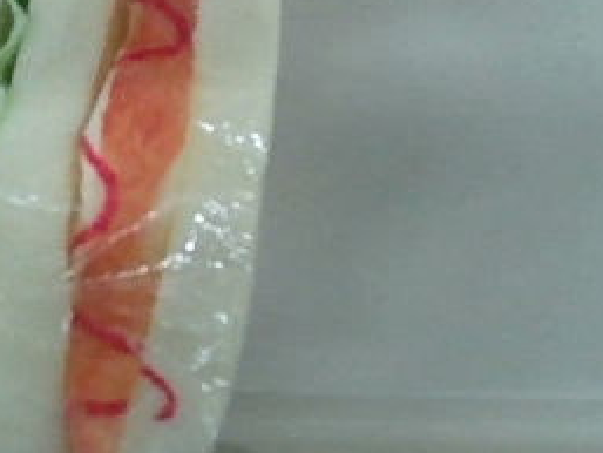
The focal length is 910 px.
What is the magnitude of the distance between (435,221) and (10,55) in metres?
0.143

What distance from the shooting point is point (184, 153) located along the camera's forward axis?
114mm

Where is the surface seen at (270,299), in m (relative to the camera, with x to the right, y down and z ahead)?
(-0.009, 0.018, 0.243)

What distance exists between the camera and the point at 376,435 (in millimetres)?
265

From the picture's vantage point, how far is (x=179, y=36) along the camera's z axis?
0.118 m

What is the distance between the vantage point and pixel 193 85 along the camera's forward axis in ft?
0.380

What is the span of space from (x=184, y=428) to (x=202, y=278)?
18 millimetres

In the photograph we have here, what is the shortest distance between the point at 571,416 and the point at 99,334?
0.626 ft

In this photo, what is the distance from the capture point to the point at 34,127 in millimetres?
114

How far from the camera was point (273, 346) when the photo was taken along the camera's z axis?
0.250 metres

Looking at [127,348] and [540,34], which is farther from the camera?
[540,34]

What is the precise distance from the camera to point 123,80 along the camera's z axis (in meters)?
0.117

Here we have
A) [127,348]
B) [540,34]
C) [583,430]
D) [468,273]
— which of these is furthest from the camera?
[583,430]

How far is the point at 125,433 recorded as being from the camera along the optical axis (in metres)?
0.112

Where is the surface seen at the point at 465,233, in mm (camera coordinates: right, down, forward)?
(40, 1, 241)

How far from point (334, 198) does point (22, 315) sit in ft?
0.422

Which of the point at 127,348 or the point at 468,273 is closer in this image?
the point at 127,348

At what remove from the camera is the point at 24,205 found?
11.2cm

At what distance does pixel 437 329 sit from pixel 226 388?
0.476 feet

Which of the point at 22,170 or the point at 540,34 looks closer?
the point at 22,170

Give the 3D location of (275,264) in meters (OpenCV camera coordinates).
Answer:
(-0.007, 0.009, 0.238)

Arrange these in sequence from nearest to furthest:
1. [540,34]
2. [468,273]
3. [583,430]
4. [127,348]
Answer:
[127,348] → [540,34] → [468,273] → [583,430]

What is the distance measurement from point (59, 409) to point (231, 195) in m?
0.034
